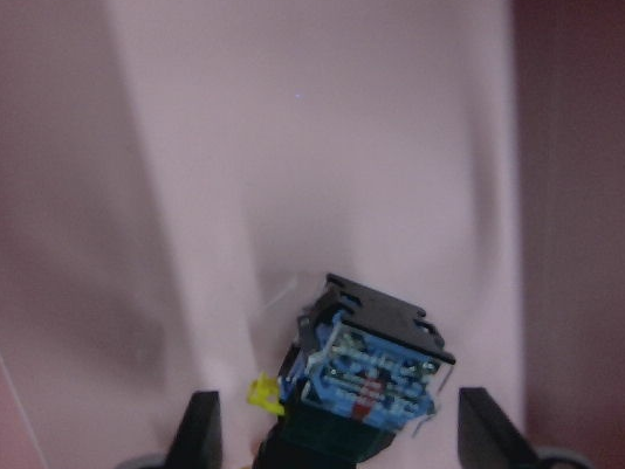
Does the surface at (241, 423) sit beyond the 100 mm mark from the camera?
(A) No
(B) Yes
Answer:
(B)
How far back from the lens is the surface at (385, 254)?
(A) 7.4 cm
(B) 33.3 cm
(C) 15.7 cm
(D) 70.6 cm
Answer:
(C)
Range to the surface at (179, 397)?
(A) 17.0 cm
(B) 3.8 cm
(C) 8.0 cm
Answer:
(A)
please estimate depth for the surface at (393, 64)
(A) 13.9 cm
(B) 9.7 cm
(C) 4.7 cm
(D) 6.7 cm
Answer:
(A)
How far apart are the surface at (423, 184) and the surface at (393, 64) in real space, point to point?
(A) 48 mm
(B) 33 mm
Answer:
(B)
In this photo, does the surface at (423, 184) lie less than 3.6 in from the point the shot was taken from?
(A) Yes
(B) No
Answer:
(B)
